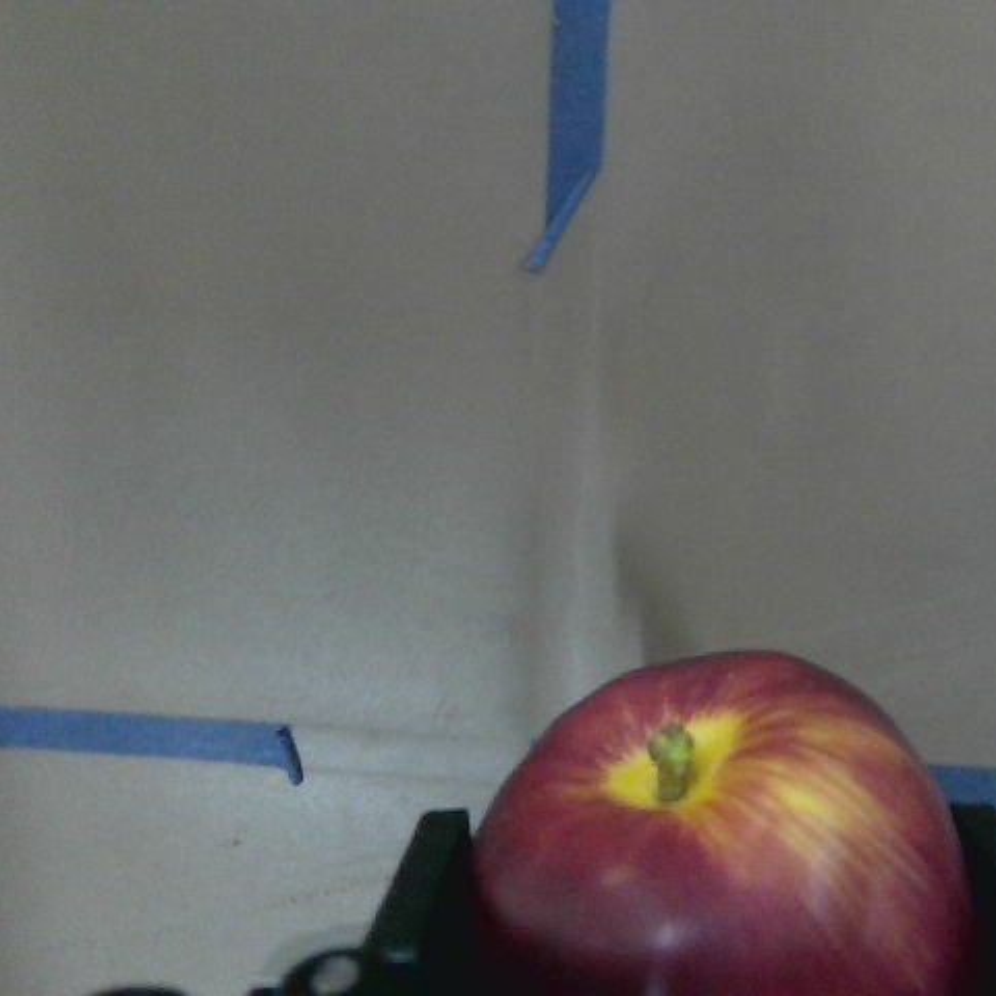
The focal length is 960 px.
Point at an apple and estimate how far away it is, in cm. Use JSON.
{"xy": [723, 828], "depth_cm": 12.2}
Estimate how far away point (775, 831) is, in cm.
12.1
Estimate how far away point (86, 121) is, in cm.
19.0
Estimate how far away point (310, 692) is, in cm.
21.7
